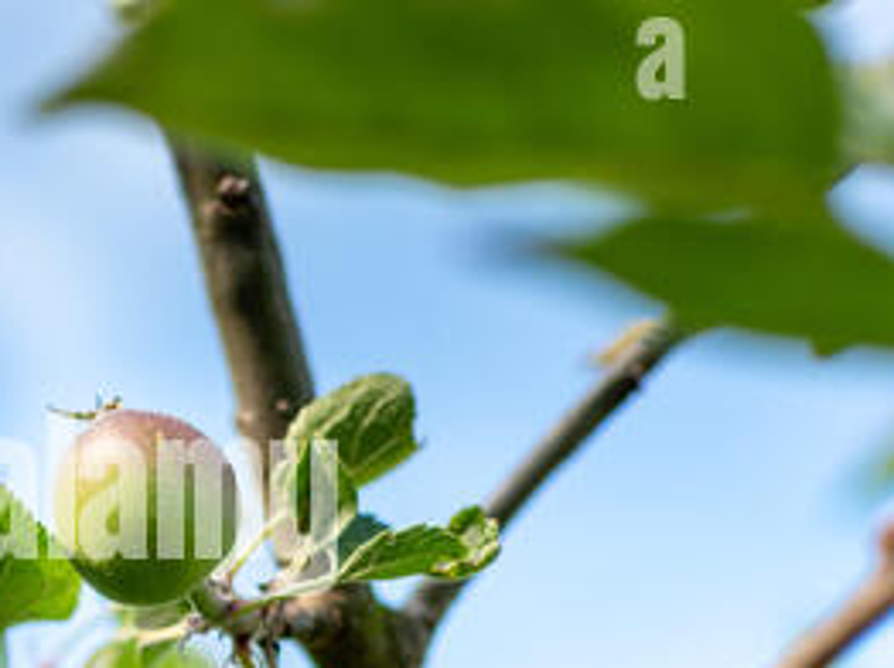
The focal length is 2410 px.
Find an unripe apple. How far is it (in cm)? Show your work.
Pixel: (145, 506)
Edge pixels: (124, 410), (165, 601)
Size in pixels = sqrt((165 - 124)^2 + (601 - 410)^2) = 195 px
Actual size: about 2.7 cm
Distance from the camera = focal length * actual size / size in pixels = 2410 * 2.7 / 195 = 33.4 cm
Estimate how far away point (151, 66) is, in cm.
20.6
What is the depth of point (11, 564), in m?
0.366
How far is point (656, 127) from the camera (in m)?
0.215
